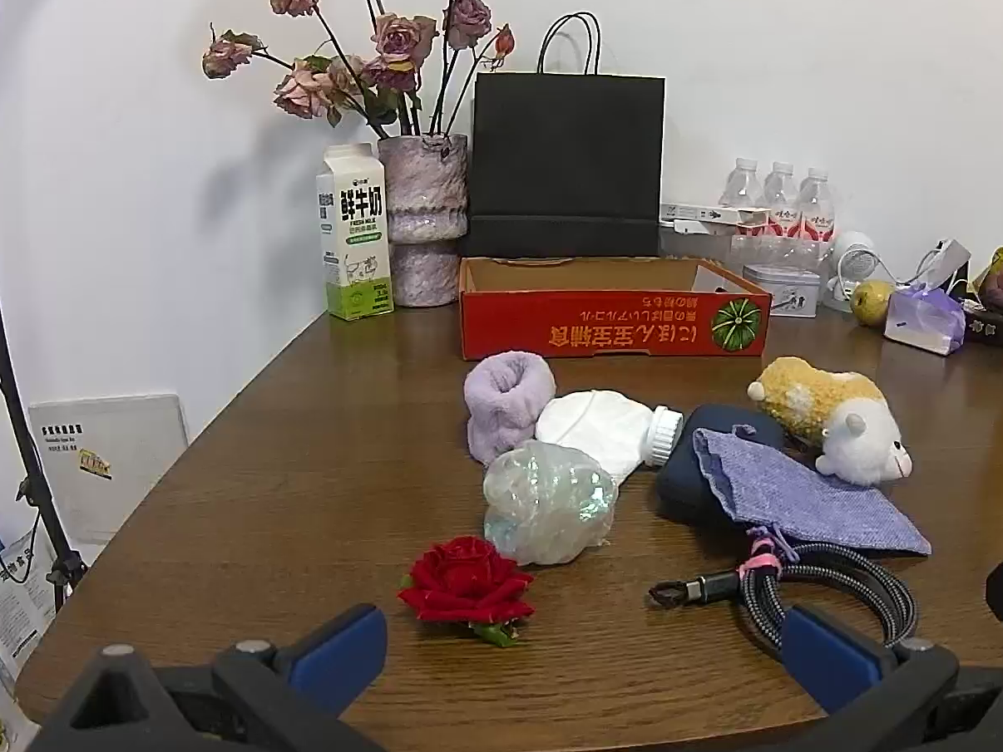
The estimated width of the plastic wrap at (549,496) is 6.4 cm.
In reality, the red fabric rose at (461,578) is 5.2 cm wide.
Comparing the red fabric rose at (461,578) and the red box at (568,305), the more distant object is the red box.
